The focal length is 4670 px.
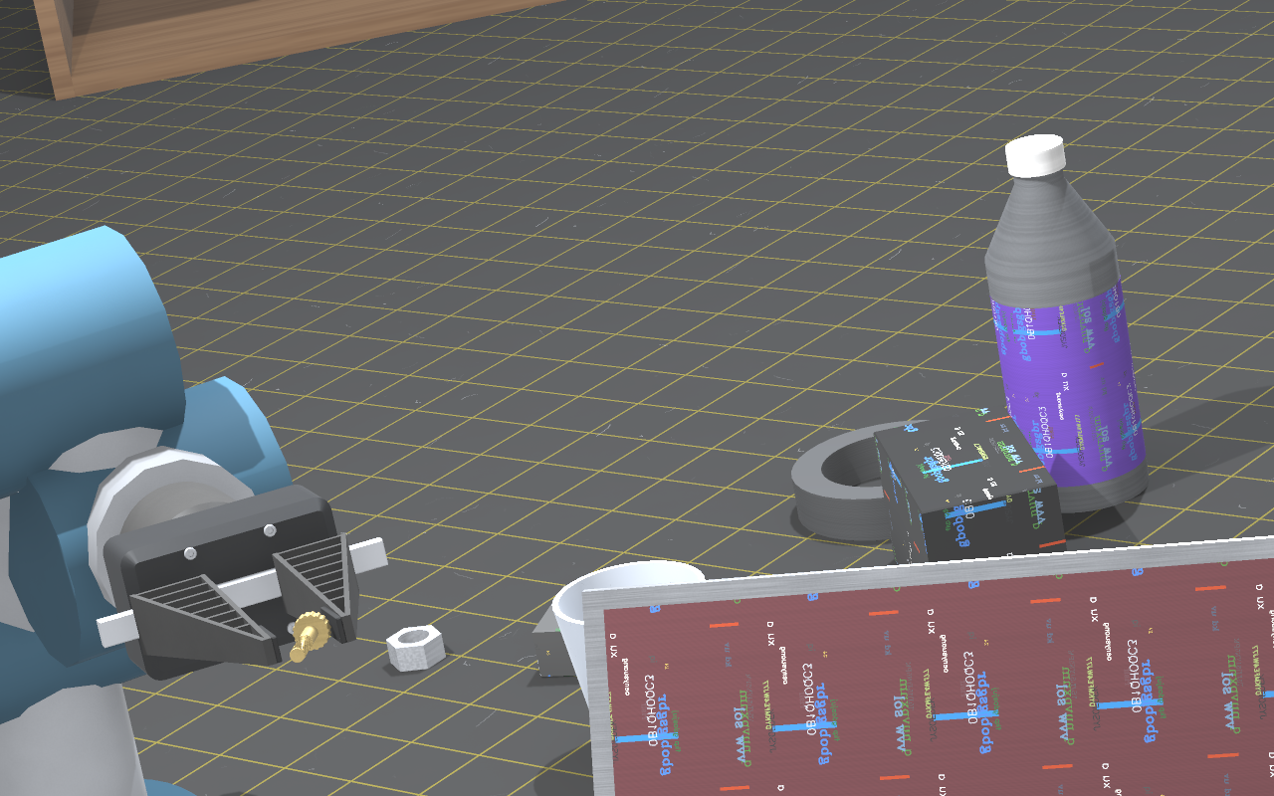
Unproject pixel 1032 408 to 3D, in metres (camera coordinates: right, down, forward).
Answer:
(0.207, 0.005, 2.443)

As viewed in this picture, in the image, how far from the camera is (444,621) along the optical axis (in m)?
2.466

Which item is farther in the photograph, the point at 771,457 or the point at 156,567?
the point at 771,457

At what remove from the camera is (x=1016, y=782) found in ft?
6.160

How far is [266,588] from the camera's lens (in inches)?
74.55

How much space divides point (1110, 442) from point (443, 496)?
0.408 metres

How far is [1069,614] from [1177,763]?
7.4 centimetres

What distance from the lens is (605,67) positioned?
11.140 feet

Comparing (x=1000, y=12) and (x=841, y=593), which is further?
(x=1000, y=12)

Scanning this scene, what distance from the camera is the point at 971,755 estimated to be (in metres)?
1.883

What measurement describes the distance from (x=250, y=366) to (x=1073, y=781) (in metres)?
1.129

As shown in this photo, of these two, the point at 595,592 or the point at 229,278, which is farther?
the point at 229,278

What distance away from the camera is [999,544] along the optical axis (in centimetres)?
231.3

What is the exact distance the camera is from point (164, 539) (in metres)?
1.889

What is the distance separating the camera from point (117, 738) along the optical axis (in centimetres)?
217.1

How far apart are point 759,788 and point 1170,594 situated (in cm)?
18.6

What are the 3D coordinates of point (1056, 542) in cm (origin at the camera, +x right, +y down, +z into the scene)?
(20.8, 7.2, 231.7)
